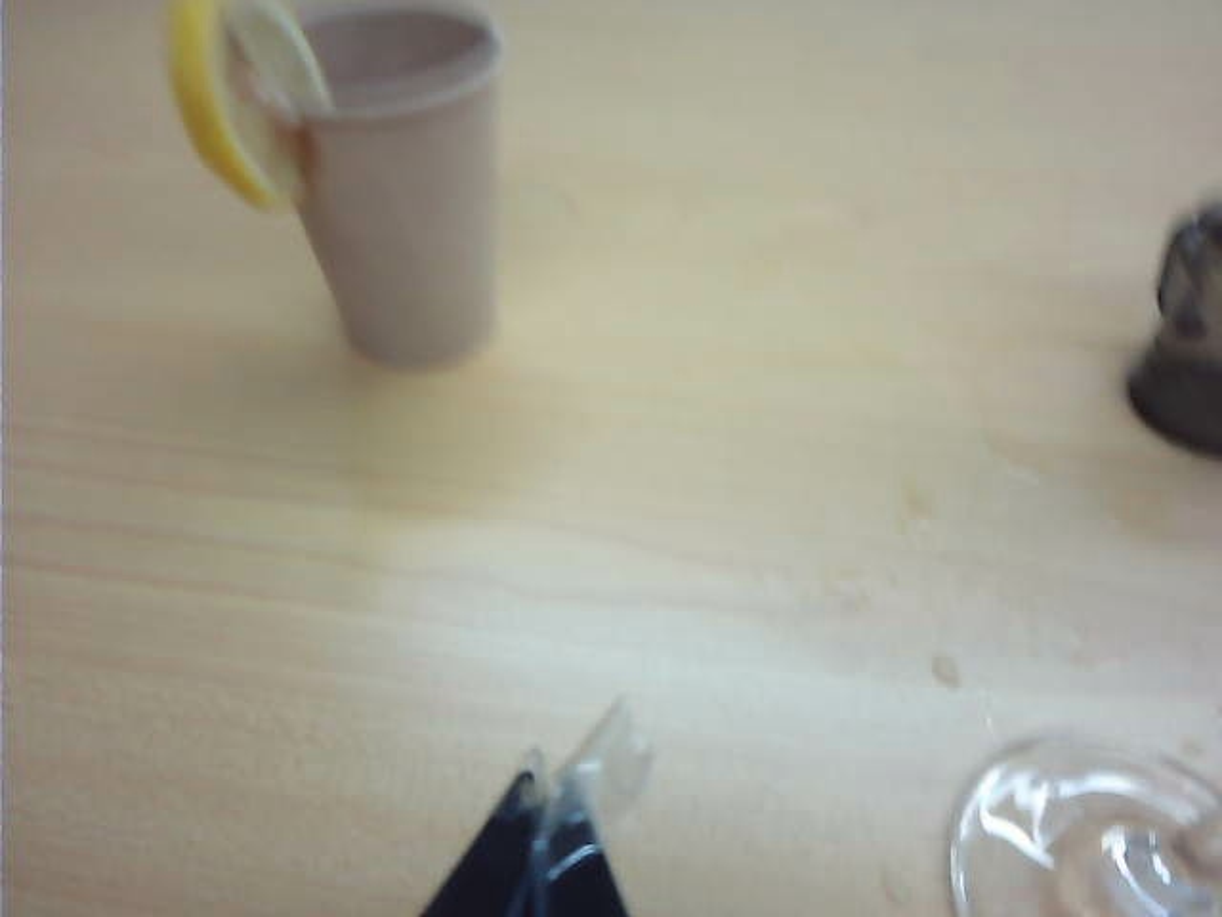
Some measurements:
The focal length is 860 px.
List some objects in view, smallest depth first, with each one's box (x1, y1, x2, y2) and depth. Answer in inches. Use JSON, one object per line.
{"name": "lemon slice", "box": [170, 0, 332, 210], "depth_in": 8.4}
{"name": "pink cup", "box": [300, 0, 502, 367], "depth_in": 9.7}

